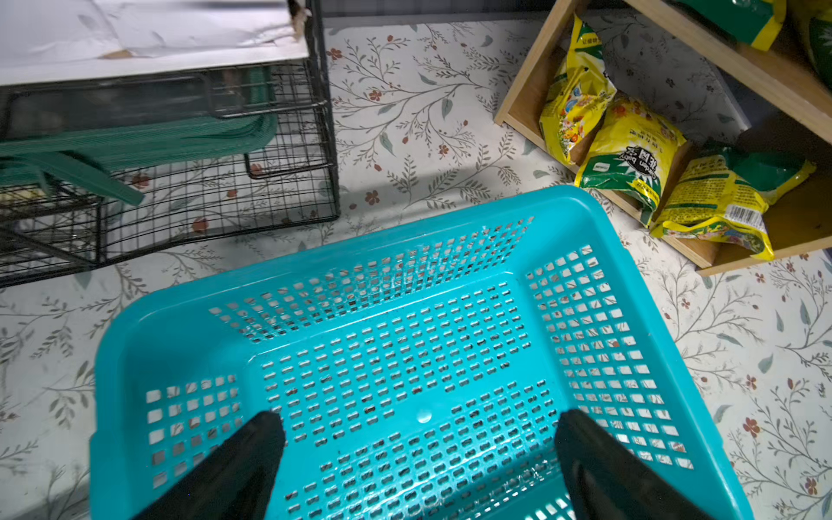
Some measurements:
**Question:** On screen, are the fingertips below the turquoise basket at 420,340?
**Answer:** yes

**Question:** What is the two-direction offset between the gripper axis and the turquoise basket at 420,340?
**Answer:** 5 mm to the right, 107 mm down

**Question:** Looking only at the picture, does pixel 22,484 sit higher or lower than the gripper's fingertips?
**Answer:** lower

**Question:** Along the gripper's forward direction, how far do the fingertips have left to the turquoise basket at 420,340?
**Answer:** 160 mm

